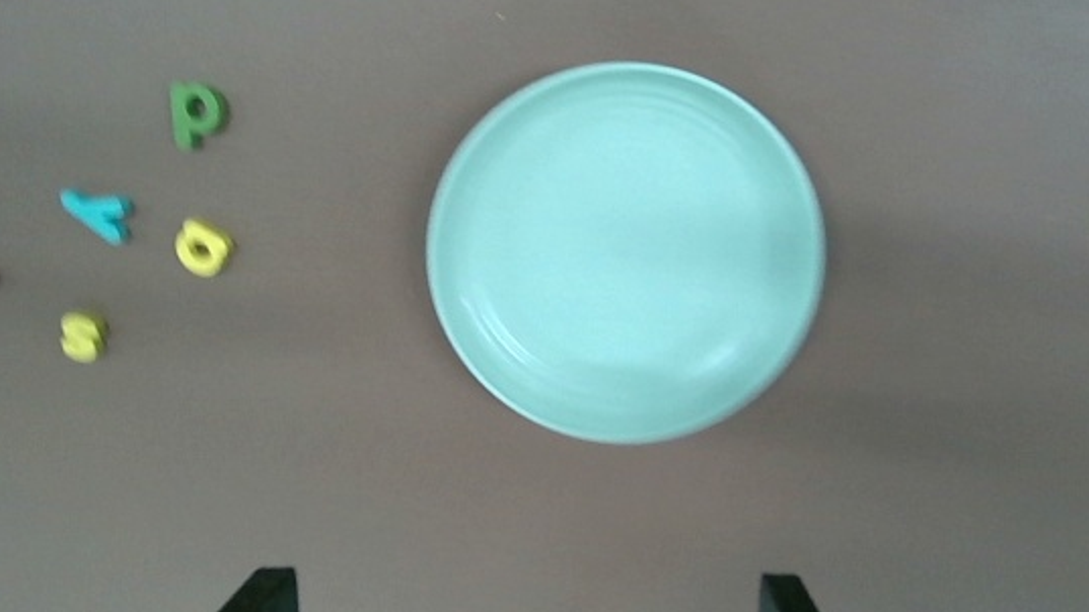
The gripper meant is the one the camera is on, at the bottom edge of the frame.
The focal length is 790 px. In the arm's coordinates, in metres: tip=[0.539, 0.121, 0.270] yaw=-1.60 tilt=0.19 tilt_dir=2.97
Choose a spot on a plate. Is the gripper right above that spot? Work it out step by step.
Plate: pixel (629, 232)
Spot straight below the gripper: (574, 268)
Gap right in the image ≈ 0.029 m
Gap up in the image ≈ 0.020 m
Image right, in the arm's axes = (cos(yaw), sin(yaw)) = (cos(-1.60), sin(-1.60)) = (-0.029, -1.000)
Image up, in the arm's axes = (-sin(yaw), cos(yaw)) = (1.000, -0.029)
Move = gap right * image right + gap up * image up = 0.029 * (-0.029, -1.000) + 0.020 * (1.000, -0.029) = (0.019, -0.030) m
Goal = tip + move = (0.539, 0.121) + (0.019, -0.030) = (0.558, 0.091) m
Length of the move = sqrt(0.019^2 + (-0.030)^2) = 0.036 m
Lined up (within 0.02 m)? 0.036 >= 0.02, so no
